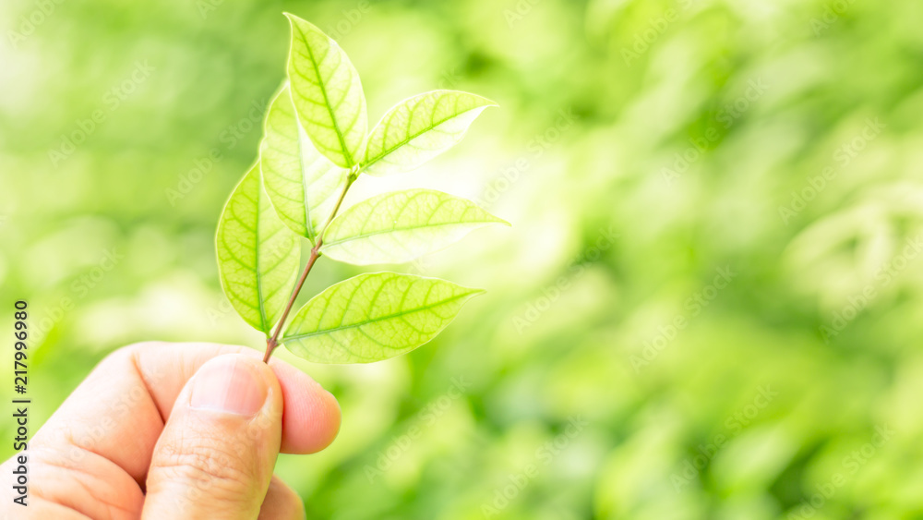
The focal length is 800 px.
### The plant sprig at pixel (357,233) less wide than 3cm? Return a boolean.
false

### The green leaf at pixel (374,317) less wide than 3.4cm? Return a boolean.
true

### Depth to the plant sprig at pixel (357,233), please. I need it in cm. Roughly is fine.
15cm

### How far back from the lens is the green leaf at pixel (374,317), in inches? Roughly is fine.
6in

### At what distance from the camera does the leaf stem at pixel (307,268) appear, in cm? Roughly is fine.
15cm

